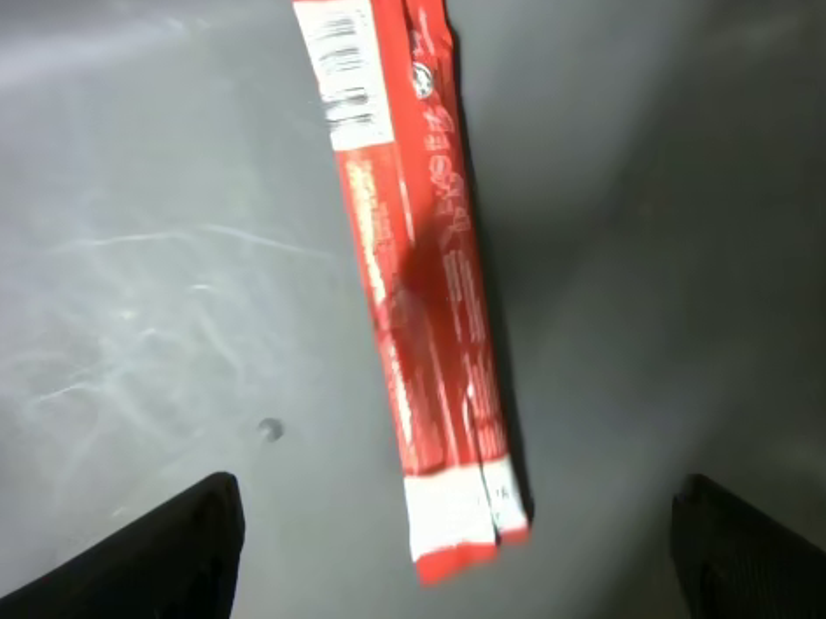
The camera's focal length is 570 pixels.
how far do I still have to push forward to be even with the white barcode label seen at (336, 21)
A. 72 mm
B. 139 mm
A
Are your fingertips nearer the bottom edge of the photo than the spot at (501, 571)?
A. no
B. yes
A
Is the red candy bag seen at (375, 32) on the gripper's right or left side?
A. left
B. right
A
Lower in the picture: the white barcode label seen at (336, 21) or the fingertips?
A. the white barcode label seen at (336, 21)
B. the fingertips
B
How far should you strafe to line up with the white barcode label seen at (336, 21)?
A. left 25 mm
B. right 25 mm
A
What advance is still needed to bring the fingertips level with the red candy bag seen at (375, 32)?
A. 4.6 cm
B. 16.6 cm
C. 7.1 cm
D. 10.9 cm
C
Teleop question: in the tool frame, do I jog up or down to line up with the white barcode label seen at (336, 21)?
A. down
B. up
B
